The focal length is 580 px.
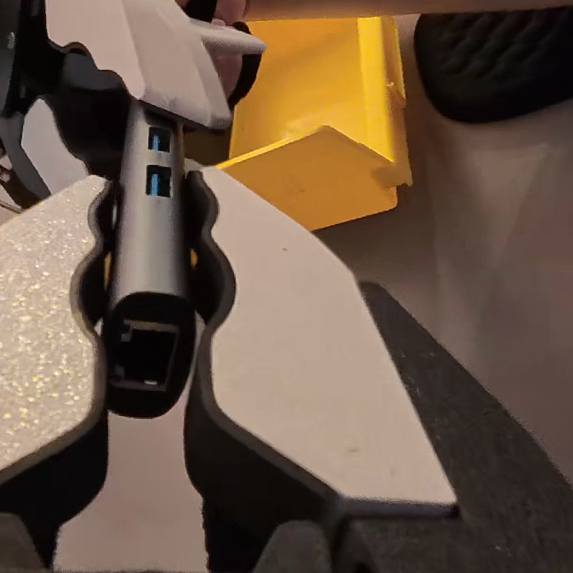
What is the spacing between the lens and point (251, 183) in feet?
1.13

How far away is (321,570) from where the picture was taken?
0.06 metres

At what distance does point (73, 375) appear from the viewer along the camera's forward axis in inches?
2.93

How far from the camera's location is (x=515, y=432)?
82 millimetres

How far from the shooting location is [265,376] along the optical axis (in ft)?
0.27

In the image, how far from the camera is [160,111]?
0.14m
